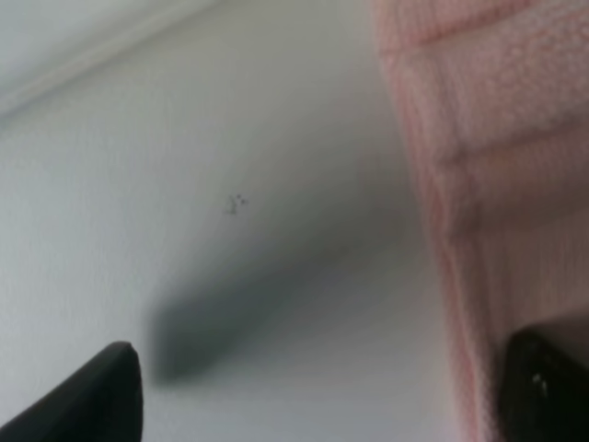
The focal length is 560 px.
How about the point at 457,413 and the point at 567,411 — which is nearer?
the point at 567,411

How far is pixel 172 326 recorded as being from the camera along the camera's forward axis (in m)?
0.13

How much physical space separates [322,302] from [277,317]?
1.1cm

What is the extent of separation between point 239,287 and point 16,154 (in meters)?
0.05

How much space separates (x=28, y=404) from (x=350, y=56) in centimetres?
10.9

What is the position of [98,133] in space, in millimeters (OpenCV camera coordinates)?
(-40, -18, 112)

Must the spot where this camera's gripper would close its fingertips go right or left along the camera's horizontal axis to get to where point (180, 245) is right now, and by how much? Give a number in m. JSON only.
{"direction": "left", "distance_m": 0.029}

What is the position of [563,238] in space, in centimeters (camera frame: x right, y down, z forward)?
(5.4, 0.3, 11.4)

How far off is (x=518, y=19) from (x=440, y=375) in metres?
0.08

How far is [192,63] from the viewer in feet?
0.35

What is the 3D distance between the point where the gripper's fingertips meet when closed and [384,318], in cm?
1.8

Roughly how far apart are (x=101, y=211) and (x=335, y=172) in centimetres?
4.9

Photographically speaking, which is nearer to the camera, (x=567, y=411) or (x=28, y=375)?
(x=567, y=411)

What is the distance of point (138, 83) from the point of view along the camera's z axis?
4.25 inches

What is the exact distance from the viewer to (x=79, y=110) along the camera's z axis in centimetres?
11.0

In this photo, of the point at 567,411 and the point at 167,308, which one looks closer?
the point at 567,411

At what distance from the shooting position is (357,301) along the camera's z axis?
0.12 meters

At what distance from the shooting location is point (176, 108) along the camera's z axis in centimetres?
11.0

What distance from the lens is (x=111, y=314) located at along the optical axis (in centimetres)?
12.6

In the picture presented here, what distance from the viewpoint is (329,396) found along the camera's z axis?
0.13 m

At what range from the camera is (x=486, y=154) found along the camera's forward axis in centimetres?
10.9

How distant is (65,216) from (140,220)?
0.01 m

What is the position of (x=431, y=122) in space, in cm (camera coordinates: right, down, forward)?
(2.5, -2.0, 10.8)

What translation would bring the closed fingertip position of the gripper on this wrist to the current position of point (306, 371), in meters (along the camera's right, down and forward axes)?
(-0.002, 0.004, 0.006)
